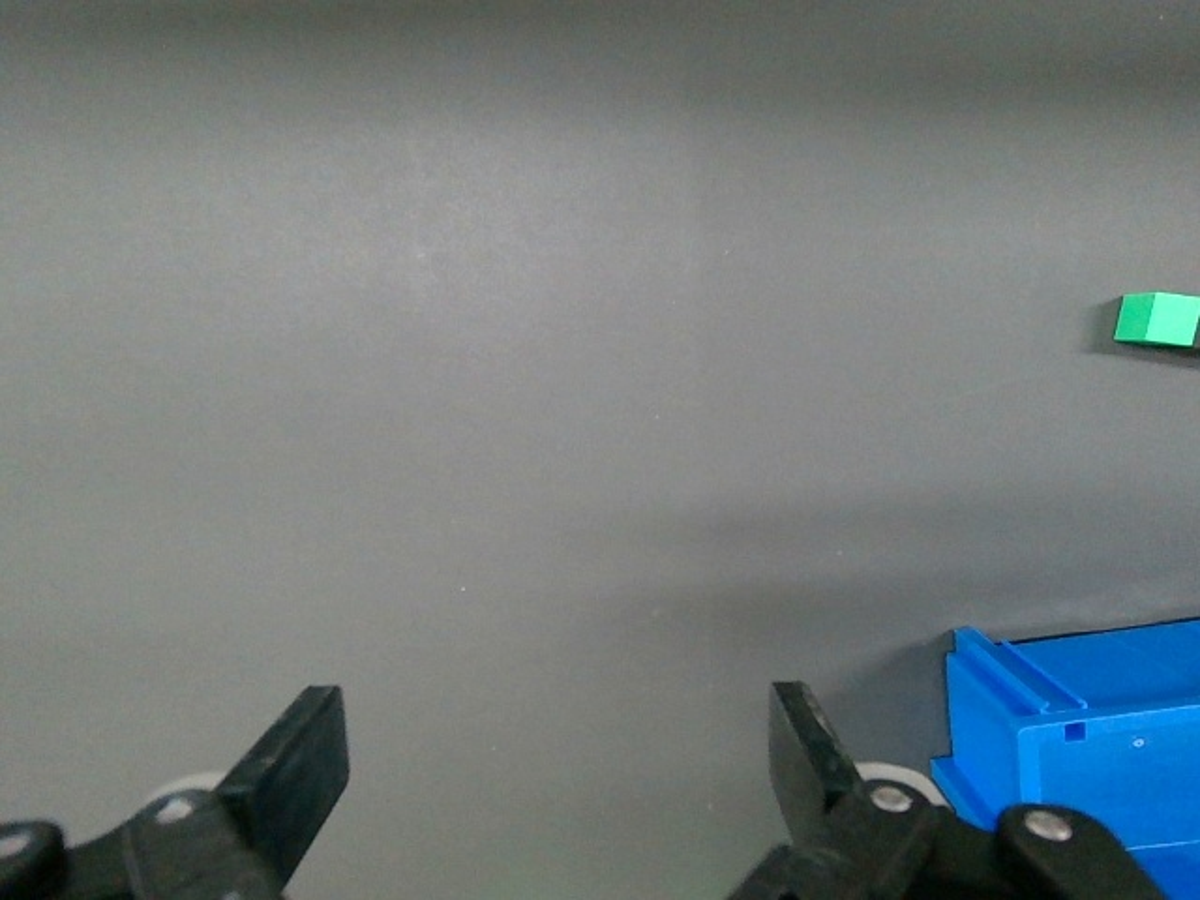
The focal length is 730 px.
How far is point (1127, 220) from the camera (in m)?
0.55
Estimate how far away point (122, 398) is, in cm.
57.4
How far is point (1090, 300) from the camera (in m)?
0.56
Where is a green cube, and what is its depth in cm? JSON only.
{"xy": [1165, 319], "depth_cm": 53.4}
